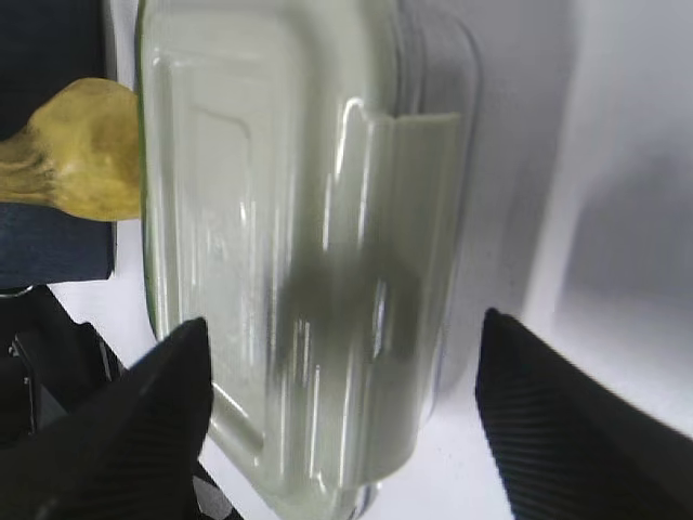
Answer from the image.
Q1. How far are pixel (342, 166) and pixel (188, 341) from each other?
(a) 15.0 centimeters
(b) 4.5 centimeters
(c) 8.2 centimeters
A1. b

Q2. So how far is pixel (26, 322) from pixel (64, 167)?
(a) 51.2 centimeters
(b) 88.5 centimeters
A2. a

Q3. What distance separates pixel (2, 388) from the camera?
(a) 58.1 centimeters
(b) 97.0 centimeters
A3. a

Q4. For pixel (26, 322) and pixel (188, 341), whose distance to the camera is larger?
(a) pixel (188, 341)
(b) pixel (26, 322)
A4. b

